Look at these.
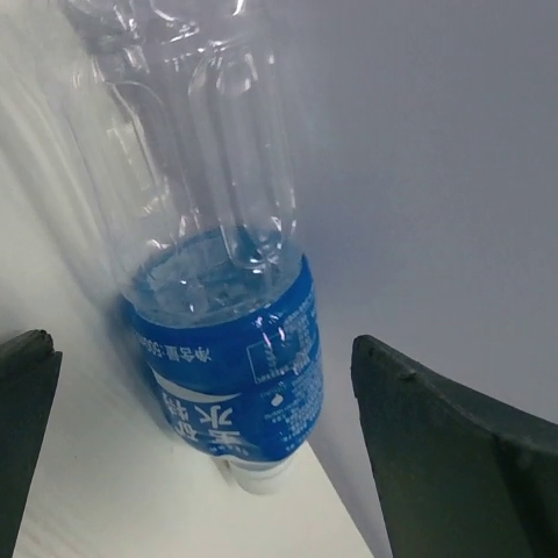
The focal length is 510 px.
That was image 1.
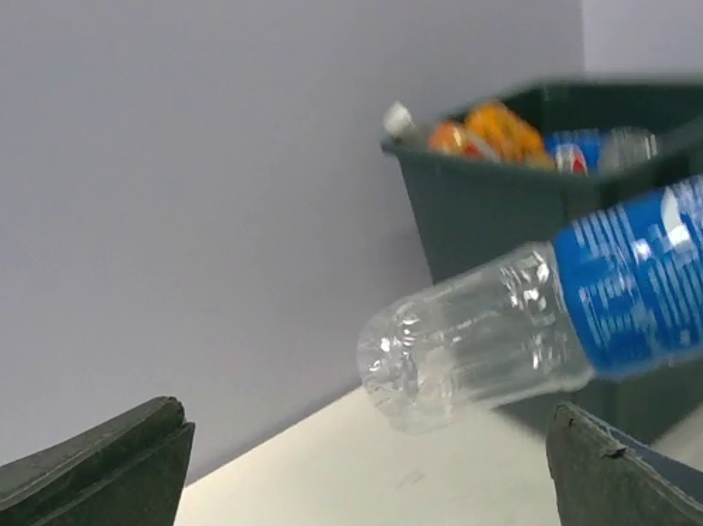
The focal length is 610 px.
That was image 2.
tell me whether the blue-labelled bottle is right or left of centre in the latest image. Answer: right
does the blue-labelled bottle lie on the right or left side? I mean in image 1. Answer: left
